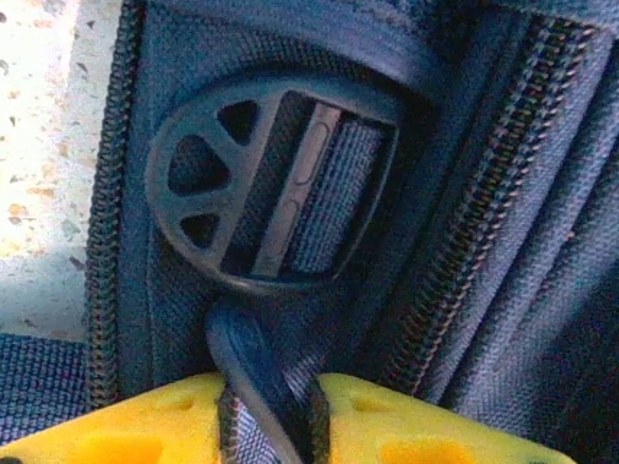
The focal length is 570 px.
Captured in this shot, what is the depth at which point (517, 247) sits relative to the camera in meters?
0.080

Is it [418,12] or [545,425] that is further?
[545,425]

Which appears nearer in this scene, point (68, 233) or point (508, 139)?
point (508, 139)

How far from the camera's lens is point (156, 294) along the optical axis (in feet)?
0.260

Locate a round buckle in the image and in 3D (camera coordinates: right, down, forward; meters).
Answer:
(265, 188), at (-0.006, -0.006, 0.078)

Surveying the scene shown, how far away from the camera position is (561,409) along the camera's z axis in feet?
0.337

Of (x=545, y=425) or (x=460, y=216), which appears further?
(x=545, y=425)

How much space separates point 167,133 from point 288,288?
1.14 inches

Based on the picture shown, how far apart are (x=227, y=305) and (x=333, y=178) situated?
0.95 inches

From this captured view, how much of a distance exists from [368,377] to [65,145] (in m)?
0.061

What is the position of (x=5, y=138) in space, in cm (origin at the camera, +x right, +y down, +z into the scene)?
(-4.8, -1.5, 8.4)

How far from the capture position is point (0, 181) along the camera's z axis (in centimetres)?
8.7

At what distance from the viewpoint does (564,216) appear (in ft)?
0.260

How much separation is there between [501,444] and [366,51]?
0.170 feet

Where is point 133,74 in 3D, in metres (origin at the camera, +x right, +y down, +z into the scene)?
(-0.023, -0.021, 0.072)

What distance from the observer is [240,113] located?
74 millimetres

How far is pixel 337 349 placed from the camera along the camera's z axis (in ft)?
0.306

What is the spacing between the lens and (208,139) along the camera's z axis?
0.072 metres
